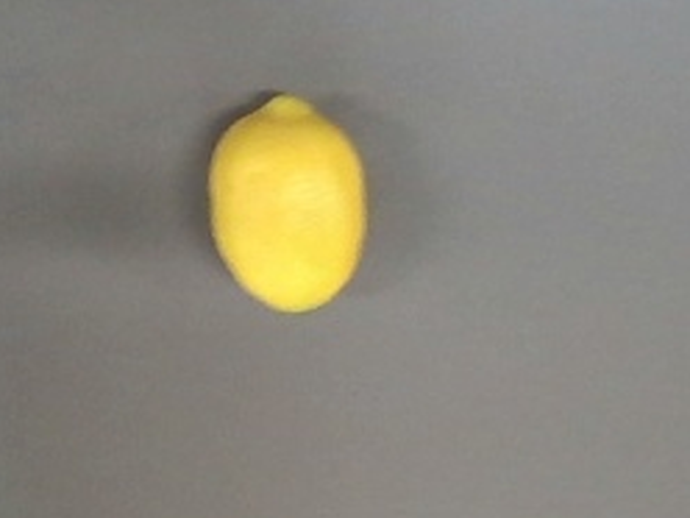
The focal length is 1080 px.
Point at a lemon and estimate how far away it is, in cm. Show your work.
Pixel: (287, 174)
Edge pixels: (287, 96), (287, 310)
Span in the image = 310 − 96 = 214 px
Actual span ≈ 8.8 cm
Distance from the camera = focal length × actual span ÷ span in the image = 1080 × 8.8 ÷ 214 = 44.4 cm
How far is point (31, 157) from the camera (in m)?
0.474
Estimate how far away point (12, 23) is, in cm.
45.7
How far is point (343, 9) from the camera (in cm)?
45.9
